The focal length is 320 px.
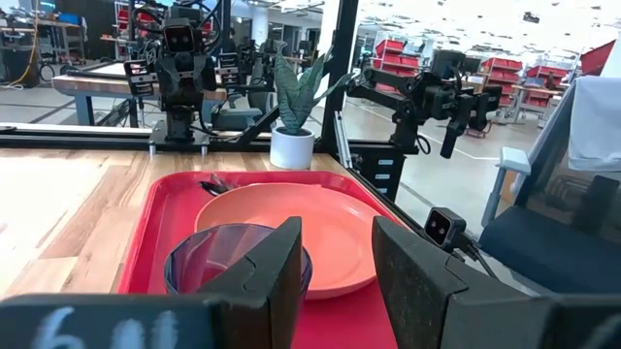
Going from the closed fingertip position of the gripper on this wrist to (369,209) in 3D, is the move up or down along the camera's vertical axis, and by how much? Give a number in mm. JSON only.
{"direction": "down", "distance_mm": 29}

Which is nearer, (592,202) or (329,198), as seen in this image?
(329,198)

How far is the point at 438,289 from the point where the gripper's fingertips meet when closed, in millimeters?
49

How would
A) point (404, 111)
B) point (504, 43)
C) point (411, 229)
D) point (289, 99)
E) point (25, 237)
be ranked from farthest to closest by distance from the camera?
point (504, 43), point (404, 111), point (289, 99), point (411, 229), point (25, 237)

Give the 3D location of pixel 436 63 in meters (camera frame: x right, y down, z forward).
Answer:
(0.314, -0.289, 0.794)

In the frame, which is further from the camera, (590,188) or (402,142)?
(590,188)

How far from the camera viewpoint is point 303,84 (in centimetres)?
62.6

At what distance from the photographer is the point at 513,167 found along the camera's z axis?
1.310 m

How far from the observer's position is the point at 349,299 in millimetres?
337

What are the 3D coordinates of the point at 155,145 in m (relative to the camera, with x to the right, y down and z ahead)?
(-0.339, -0.068, 0.676)

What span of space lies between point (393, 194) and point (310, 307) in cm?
68.2

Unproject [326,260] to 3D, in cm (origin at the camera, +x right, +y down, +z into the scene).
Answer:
(1.7, 10.3, 39.1)

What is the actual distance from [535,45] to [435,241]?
5.438 meters

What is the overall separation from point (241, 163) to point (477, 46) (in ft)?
16.114

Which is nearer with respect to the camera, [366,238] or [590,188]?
[366,238]

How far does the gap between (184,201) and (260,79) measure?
1658 millimetres

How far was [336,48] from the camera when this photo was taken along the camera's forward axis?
72.8 centimetres

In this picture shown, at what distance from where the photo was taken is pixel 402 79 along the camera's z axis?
812 mm

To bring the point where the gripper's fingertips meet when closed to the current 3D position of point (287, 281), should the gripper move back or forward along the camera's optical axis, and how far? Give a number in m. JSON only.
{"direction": "back", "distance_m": 0.035}

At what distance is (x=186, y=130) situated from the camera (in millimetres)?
708

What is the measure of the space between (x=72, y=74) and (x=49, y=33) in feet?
15.697

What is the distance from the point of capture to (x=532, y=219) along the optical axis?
4.548 ft

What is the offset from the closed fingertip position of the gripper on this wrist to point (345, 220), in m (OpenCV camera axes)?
(0.040, 0.047, 0.367)

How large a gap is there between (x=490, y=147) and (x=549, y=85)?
1.683m

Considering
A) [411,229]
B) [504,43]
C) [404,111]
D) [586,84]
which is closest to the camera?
[411,229]

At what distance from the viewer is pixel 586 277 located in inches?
40.26

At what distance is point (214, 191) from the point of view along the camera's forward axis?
510mm
